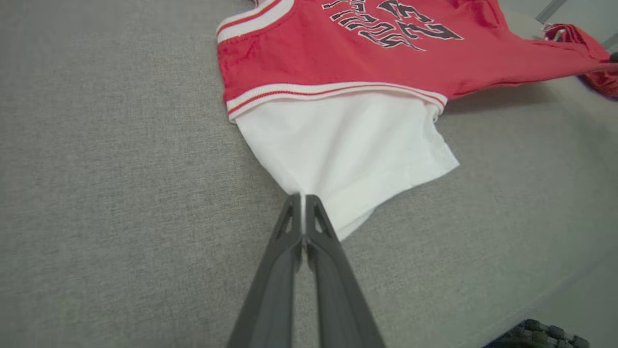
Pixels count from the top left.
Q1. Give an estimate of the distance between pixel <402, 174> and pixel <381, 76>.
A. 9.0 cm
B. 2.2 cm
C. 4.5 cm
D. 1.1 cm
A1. A. 9.0 cm

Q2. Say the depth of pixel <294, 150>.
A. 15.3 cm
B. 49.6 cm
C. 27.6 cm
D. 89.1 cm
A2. A. 15.3 cm

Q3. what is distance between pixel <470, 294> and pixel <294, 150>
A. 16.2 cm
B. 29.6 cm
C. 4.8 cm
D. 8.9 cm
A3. A. 16.2 cm

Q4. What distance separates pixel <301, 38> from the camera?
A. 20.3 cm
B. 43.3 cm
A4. A. 20.3 cm

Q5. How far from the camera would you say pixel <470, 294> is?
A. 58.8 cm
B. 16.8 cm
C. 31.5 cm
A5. B. 16.8 cm

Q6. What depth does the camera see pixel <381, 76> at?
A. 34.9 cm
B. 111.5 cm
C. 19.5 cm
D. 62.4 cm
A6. C. 19.5 cm

